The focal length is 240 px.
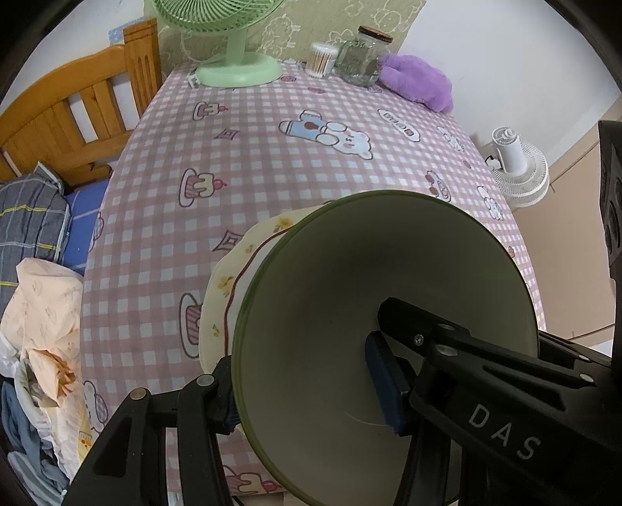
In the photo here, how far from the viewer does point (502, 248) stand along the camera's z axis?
0.08 metres

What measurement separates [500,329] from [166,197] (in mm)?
292

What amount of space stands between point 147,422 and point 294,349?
62mm

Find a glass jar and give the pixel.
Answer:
(361, 54)

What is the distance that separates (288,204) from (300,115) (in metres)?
0.17

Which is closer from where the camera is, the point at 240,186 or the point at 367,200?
the point at 367,200

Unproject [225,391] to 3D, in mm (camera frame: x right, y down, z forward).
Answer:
(-30, 41, 71)

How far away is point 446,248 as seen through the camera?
101 millimetres

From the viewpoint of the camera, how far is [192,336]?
17.3cm

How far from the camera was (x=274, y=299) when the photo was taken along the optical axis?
0.08m

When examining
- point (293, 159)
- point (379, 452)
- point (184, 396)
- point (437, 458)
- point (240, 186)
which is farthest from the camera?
point (293, 159)

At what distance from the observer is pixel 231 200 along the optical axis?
0.732 feet

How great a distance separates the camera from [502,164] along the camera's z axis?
54.2 centimetres

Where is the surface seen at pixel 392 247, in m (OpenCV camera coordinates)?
(0.037, -0.011, 0.106)

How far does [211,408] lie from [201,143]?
11.30 inches

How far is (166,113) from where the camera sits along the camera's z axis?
247 mm

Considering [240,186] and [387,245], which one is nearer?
[387,245]

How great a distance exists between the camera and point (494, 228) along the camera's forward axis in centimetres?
33.0
